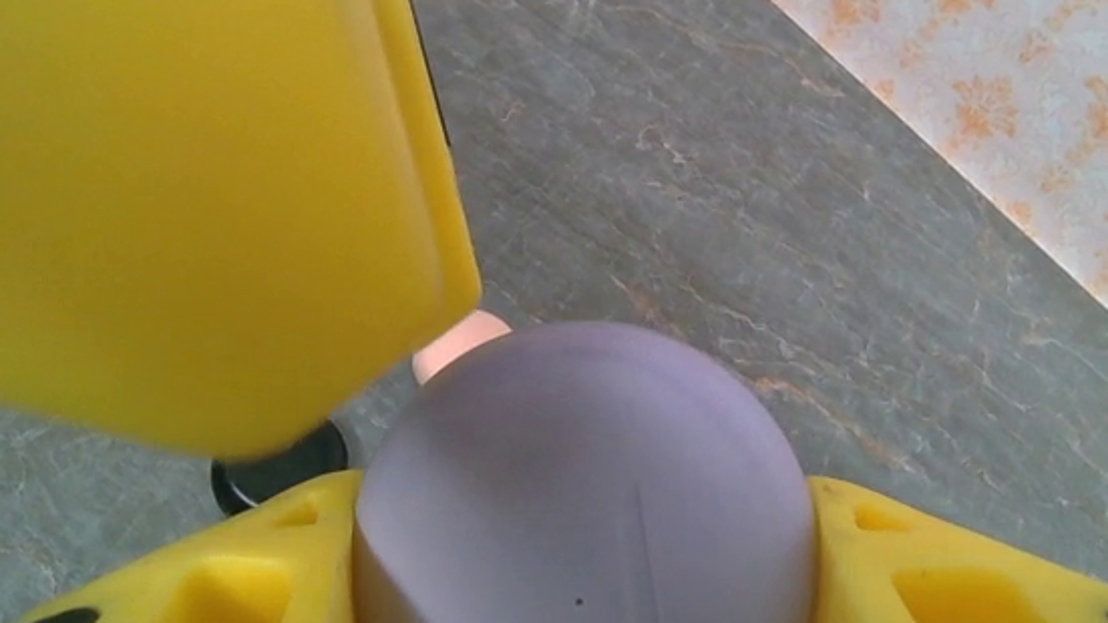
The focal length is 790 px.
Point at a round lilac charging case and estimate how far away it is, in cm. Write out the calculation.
Pixel: (586, 527)
Opposite edges: (358, 519), (813, 519)
Size in the image = 813 - 358 = 455 px
Physical size ≈ 4.6 cm
Distance = focal length × physical size / size in the image = 790 × 4.6 / 455 = 8.0 cm
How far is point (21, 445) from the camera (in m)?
0.293
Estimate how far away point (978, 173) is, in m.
0.600
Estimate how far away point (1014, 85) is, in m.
0.567
